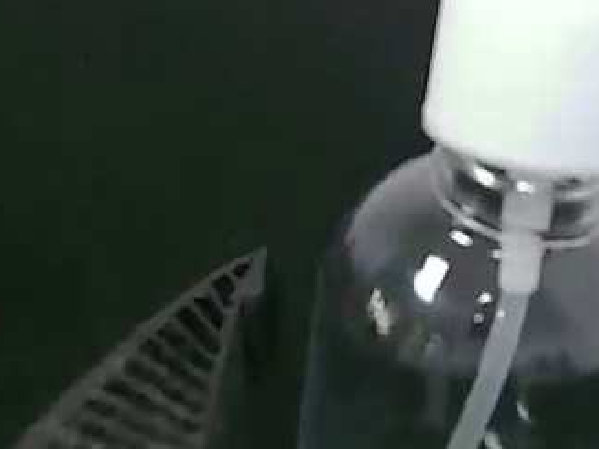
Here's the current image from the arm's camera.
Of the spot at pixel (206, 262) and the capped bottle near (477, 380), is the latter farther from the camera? No.
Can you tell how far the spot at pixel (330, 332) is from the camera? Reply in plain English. From the lens, the spot at pixel (330, 332) is about 10.2 cm away.
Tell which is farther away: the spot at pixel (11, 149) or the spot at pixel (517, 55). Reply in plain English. Checking the spot at pixel (11, 149) against the spot at pixel (517, 55), the farther from the camera turns out to be the spot at pixel (11, 149).
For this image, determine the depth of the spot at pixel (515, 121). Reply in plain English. The spot at pixel (515, 121) appears at a camera distance of 7.0 cm.
